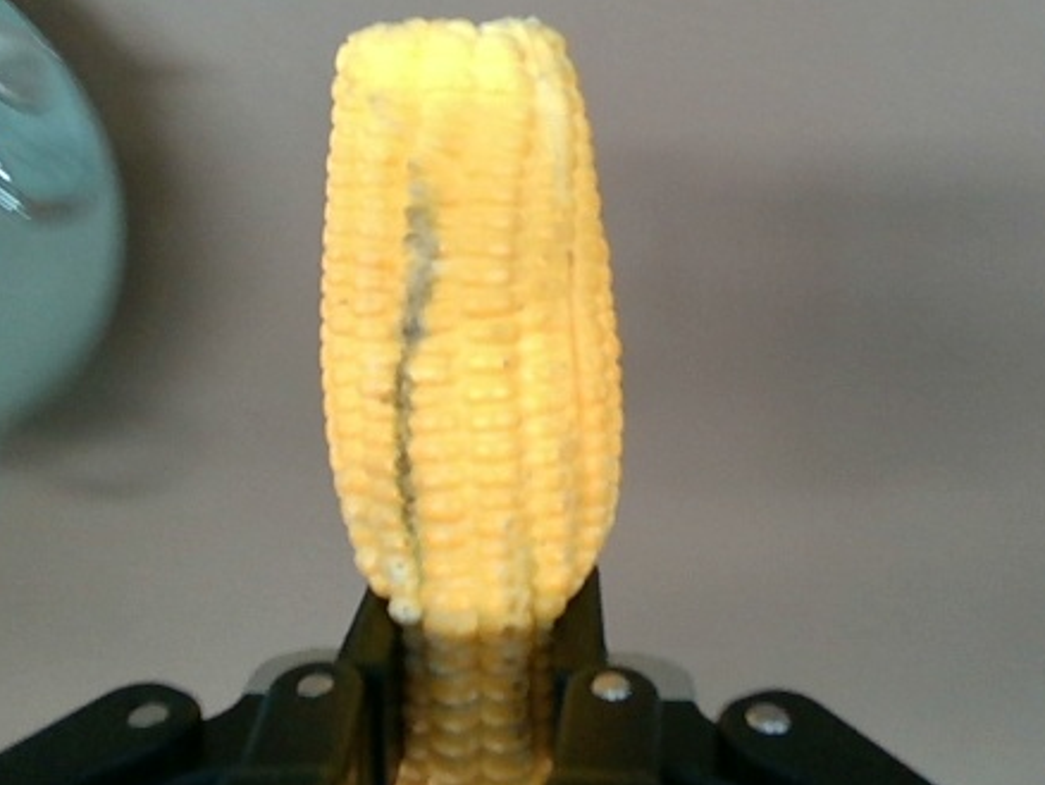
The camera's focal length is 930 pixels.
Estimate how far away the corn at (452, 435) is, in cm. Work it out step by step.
Physical span ≈ 4.3 cm
Edges: (328, 435), (619, 435)
Span in pixels = 619 − 328 = 291 px
Depth = focal length × physical span / span in pixels = 930 × 4.3 / 291 = 13.7 cm
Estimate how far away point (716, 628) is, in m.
0.518
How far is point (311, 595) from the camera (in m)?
0.517
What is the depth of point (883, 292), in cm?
46.6
